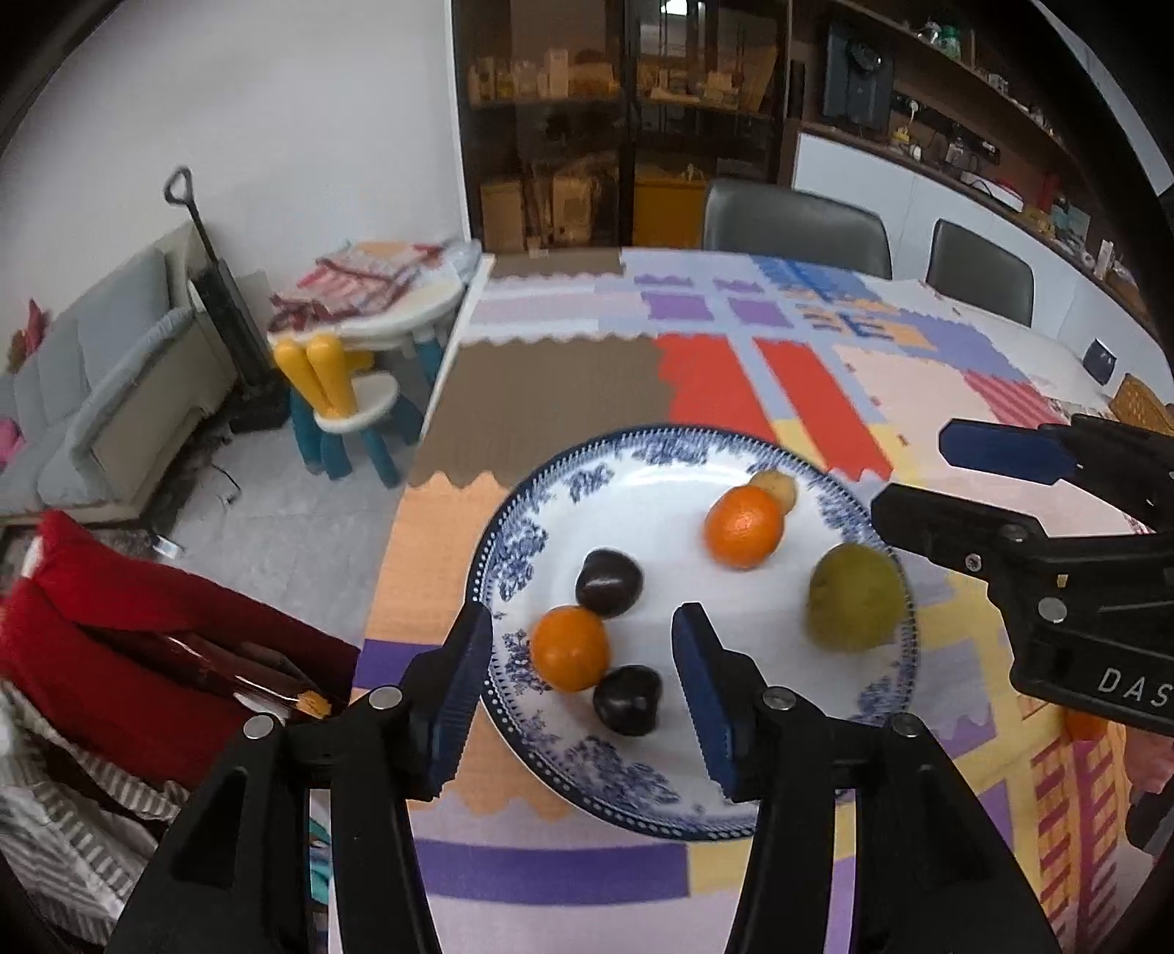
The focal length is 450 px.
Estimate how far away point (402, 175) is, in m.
1.105
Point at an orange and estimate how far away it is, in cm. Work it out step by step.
Position in the image: (569, 643)
Opposite edges: (559, 606), (580, 690)
Size in pixels = sqrt((580 - 559)^2 + (690 - 606)^2) = 87 px
Actual size: about 3.3 cm
Distance = focal length * actual size / size in pixels = 450 * 3.3 / 87 = 17.1 cm
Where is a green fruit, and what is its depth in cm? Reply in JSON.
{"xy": [858, 591], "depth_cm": 15.3}
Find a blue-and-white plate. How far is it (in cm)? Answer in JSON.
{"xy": [642, 492], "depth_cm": 24.3}
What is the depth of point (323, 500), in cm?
121.7
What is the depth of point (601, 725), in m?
0.160
